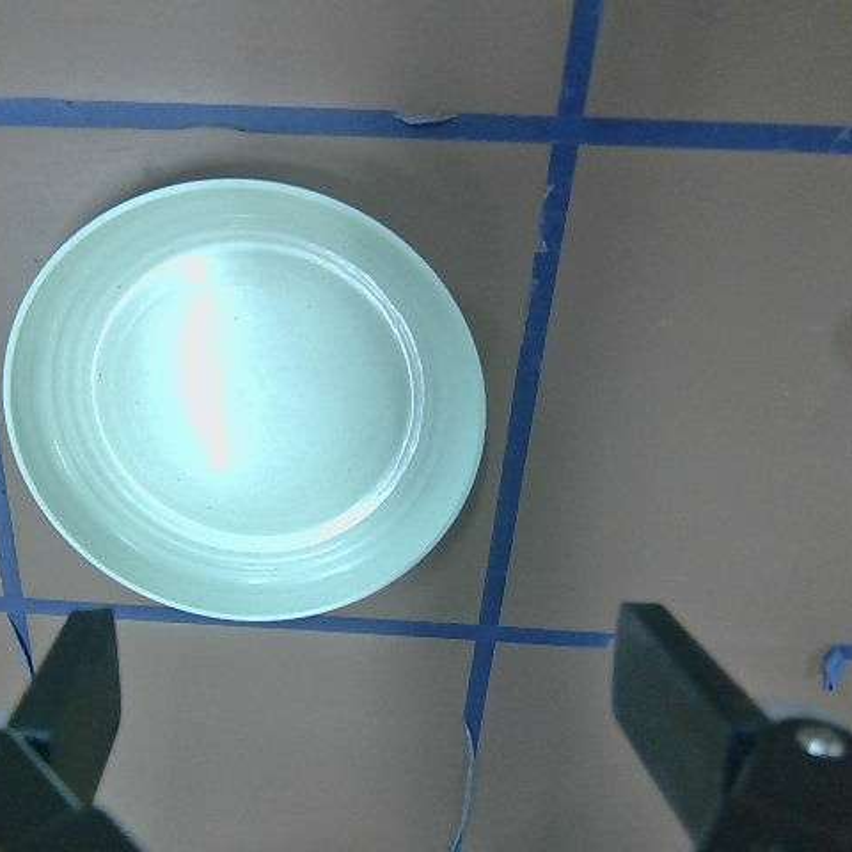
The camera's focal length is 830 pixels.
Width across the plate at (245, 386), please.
19.5 cm

